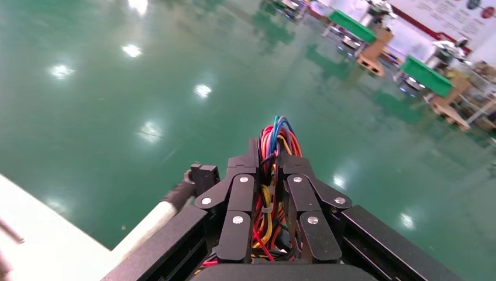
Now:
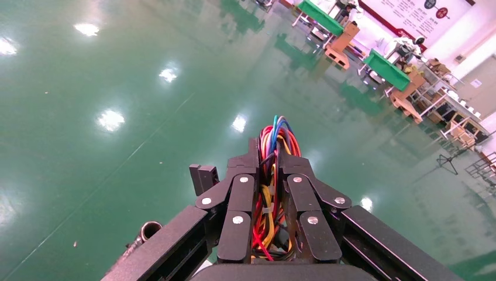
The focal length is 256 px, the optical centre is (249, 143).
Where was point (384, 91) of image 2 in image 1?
[423, 97]
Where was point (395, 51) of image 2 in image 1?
[435, 56]
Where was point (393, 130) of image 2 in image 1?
[436, 139]
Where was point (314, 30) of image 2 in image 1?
[345, 39]
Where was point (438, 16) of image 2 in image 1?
[483, 16]
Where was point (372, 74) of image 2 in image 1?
[409, 80]
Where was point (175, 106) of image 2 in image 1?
[209, 114]
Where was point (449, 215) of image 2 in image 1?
out of view
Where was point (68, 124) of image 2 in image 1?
[116, 130]
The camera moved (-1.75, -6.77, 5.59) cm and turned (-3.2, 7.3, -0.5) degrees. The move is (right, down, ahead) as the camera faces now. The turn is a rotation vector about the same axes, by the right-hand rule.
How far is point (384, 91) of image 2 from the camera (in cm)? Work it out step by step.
Match in image 1: (423, 97)
Lens distortion: small
Corrected for the turn = (423, 97) rotated by (3.2, -7.3, 0.5) degrees = (381, 87)
Parallax in y = 87 - 91 = -4 px, too small to triangulate
Depth ~ 579.7 cm
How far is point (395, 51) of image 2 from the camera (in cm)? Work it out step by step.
Match in image 1: (435, 56)
Lens distortion: small
Corrected for the turn = (435, 56) rotated by (3.2, -7.3, 0.5) degrees = (393, 49)
Parallax in x = 393 - 395 = -2 px, too small to triangulate
Depth ~ 597.9 cm
